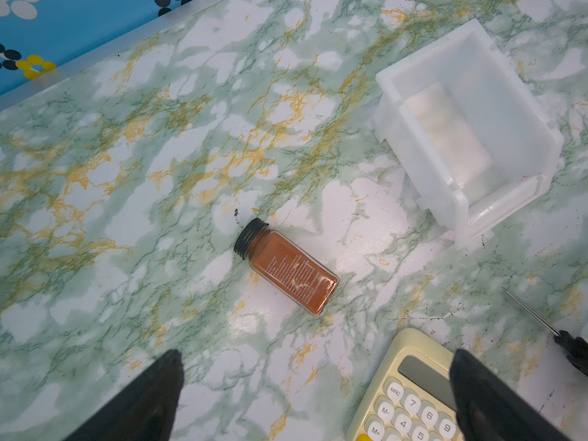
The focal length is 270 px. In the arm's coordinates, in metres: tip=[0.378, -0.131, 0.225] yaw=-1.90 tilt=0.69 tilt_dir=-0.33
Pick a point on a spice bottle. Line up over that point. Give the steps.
Spice bottle: pixel (277, 258)
Spot straight below the gripper: (309, 307)
Error right in the picture ≈ -0.030 m
Error up in the picture ≈ 0.042 m
Picture right, in the arm's axes = (cos(yaw), sin(yaw)) = (cos(-1.90), sin(-1.90)) = (-0.323, -0.946)
Picture up, in the arm's axes = (-sin(yaw), cos(yaw)) = (0.946, -0.323)
Move = error right × picture right + error up × picture up = -0.030 × (-0.323, -0.946) + 0.042 × (0.946, -0.323) = (0.049, 0.015) m
Goal = tip + move = (0.378, -0.131) + (0.049, 0.015) = (0.427, -0.116) m
Length of the move = √(0.049² + 0.015²) = 0.051 m
Already lined up (within 0.02 m)? 0.051 ≥ 0.02, so no
